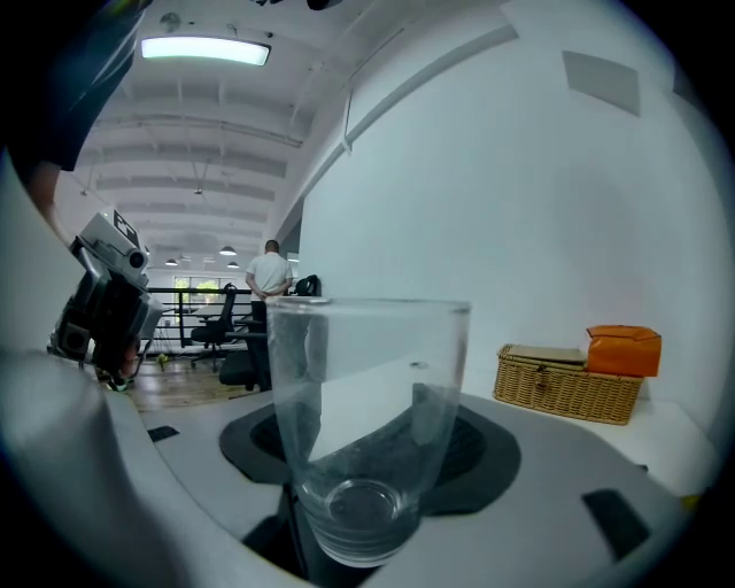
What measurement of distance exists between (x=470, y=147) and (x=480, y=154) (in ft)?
0.177

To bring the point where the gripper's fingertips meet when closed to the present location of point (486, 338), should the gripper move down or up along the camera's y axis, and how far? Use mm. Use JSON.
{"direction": "down", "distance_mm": 62}

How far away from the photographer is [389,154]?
2.413 feet

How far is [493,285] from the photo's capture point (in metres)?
0.409

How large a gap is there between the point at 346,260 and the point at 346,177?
24.59 inches

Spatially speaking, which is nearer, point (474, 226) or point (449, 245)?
point (474, 226)

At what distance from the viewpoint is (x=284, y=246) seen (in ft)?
12.514

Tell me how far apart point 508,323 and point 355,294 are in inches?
27.79

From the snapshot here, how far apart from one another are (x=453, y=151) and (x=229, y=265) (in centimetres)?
689.3

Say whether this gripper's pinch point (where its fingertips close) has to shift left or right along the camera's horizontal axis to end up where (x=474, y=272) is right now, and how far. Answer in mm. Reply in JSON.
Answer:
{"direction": "right", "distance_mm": 311}

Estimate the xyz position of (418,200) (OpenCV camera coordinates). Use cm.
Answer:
(19.4, -37.2, 61.0)

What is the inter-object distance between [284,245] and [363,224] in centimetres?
355.0

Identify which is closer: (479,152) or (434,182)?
(479,152)

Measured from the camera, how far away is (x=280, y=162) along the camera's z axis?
9.400 feet

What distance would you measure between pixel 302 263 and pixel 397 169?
53.15 inches

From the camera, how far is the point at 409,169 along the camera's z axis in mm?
641

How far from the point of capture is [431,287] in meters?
0.568

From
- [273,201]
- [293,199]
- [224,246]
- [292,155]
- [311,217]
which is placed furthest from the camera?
[224,246]

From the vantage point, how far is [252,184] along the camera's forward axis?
3.417 meters

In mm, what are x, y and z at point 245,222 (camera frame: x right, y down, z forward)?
(-4210, -2530, 4946)

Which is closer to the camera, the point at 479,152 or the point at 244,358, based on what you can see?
the point at 479,152

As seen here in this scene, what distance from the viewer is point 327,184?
1325 mm

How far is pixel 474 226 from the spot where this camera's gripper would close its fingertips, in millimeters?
534

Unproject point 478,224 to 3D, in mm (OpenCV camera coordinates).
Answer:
(321, -210, 438)

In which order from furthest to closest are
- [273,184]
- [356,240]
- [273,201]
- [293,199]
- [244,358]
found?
1. [273,201]
2. [273,184]
3. [293,199]
4. [244,358]
5. [356,240]

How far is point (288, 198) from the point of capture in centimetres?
236.8

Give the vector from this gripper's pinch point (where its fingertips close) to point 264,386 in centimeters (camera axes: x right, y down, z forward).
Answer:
(-72.4, 58.4, 93.2)
